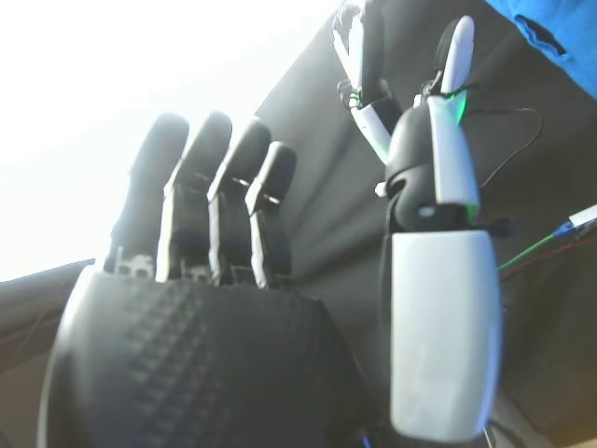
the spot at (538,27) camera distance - 36.7 cm
